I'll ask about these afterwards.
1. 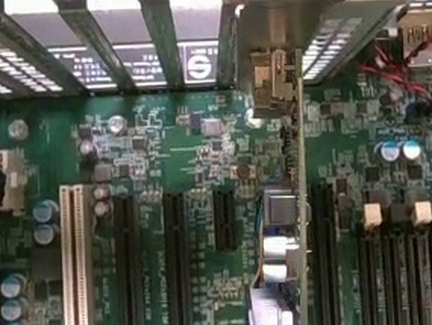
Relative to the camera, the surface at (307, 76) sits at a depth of 0.24 metres.
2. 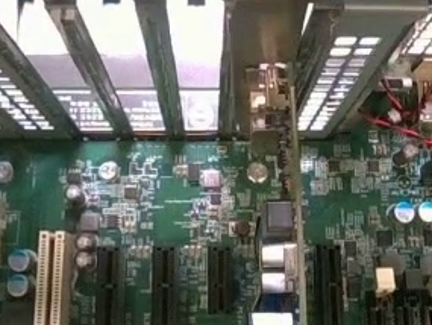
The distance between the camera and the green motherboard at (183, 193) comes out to 0.24 metres.
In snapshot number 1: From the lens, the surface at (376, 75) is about 0.26 metres away.
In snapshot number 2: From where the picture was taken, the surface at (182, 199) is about 0.24 metres away.
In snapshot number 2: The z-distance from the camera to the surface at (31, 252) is 0.23 metres.
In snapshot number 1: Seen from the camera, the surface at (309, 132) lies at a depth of 0.26 metres.
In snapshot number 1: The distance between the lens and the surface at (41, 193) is 0.25 metres.
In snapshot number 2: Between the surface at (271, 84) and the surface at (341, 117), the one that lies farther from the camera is the surface at (341, 117).
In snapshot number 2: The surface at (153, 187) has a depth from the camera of 0.24 metres.
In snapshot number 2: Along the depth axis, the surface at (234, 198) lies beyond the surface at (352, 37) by 0.09 metres.
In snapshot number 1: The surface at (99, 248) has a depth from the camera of 0.25 metres.
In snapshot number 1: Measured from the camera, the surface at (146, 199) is 0.26 metres away.
